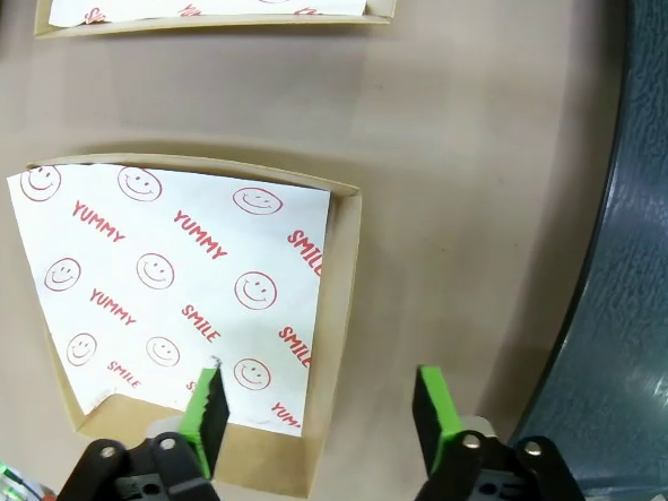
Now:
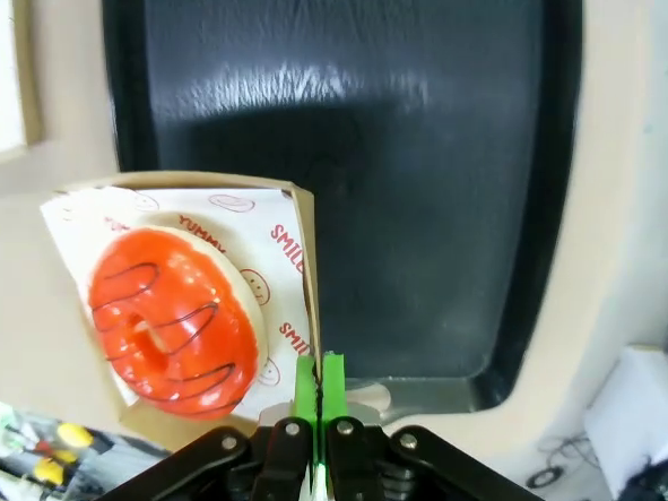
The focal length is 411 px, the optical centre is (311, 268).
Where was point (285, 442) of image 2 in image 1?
on the gripper
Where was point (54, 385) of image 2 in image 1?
hidden
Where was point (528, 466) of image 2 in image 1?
out of view
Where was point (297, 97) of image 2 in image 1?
out of view
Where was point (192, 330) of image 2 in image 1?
out of view
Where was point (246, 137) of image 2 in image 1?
out of view
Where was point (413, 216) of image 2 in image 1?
out of view
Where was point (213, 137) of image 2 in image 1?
out of view
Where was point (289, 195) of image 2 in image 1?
moved
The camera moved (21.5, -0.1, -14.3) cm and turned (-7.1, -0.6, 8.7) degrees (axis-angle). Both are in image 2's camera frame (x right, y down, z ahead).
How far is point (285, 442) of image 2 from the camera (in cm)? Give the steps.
Same point in image 1: it moves with the camera, so can't triangulate
Depth by eye ≈ 9.5 cm
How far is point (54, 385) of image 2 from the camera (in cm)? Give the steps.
Same point in image 1: hidden, so can't triangulate
Depth by eye ≈ 40.0 cm
